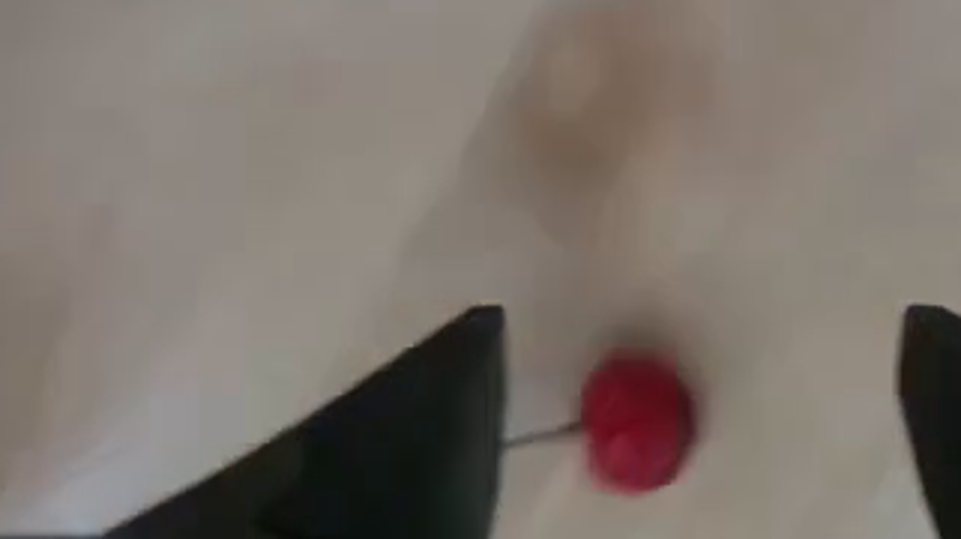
How far left or right, up or down, and forward or back must the fingertips move to reach the thin stem at (x=546, y=435) in cm?
2.0 cm to the left, 6.8 cm down and 8.0 cm forward

